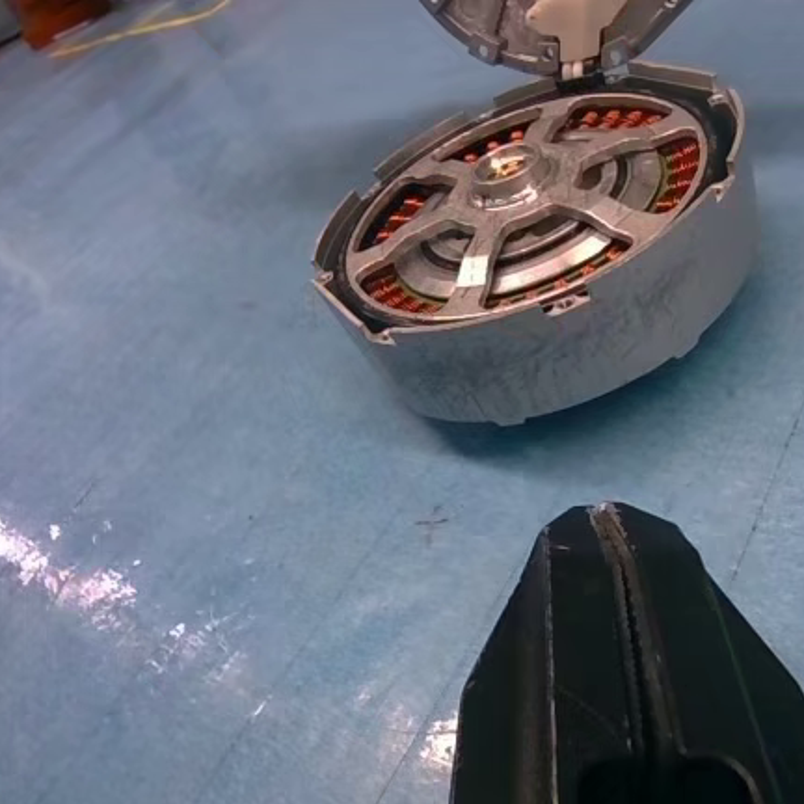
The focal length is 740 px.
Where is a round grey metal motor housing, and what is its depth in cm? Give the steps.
Pixel: (549, 246)
Opposite edges: (351, 336), (743, 158)
Apparent size = sqrt((743 - 351)^2 + (336 - 158)^2) = 431 px
Actual size: about 8.0 cm
Distance = focal length * actual size / apparent size = 740 * 8.0 / 431 = 13.7 cm
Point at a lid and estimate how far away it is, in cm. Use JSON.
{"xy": [529, 36], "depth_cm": 18.3}
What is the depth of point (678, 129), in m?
0.152
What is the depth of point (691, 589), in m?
0.077
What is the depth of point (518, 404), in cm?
14.0
